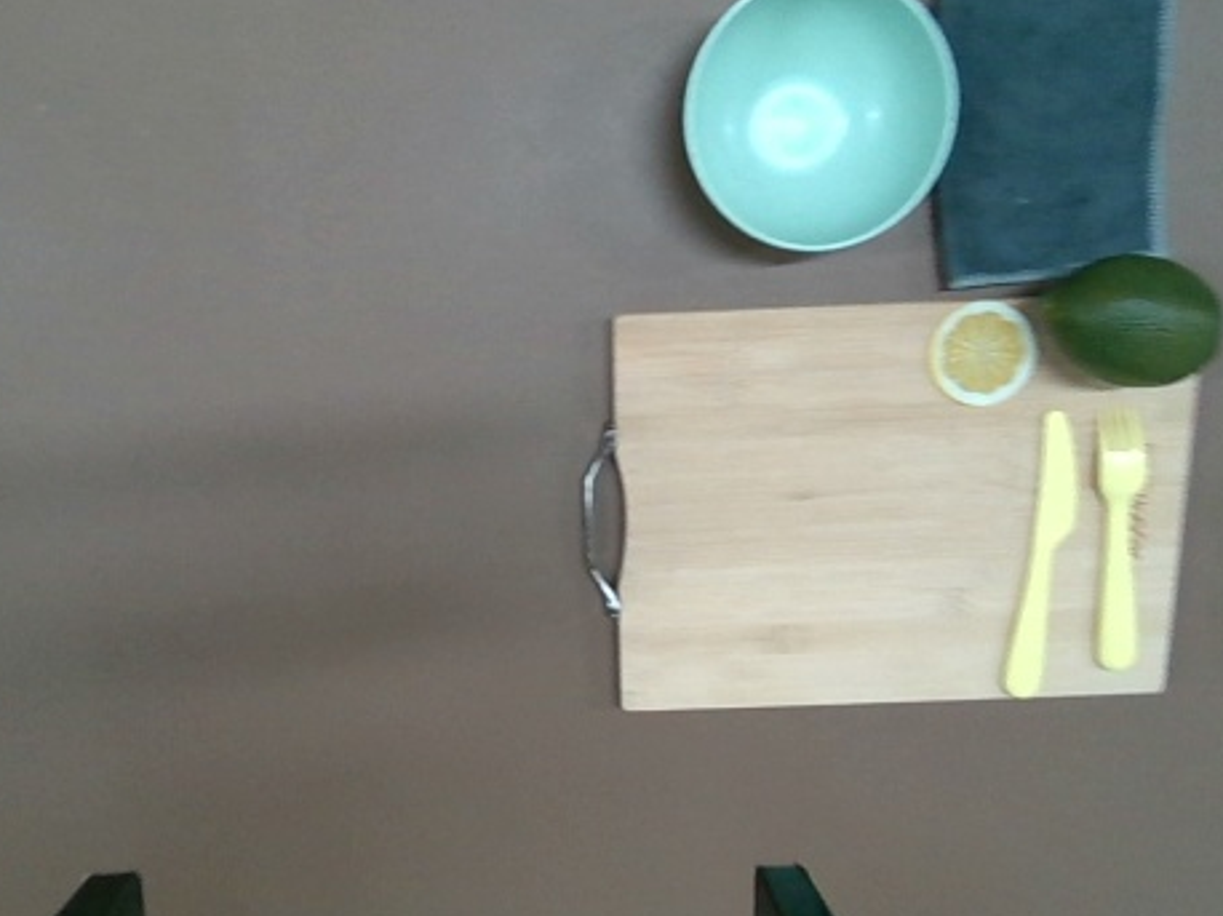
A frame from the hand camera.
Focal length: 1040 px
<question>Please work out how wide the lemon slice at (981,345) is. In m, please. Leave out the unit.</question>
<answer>0.060</answer>
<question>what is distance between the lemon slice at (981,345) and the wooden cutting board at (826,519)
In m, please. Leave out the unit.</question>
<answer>0.128</answer>
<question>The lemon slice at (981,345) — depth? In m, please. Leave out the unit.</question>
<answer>0.574</answer>
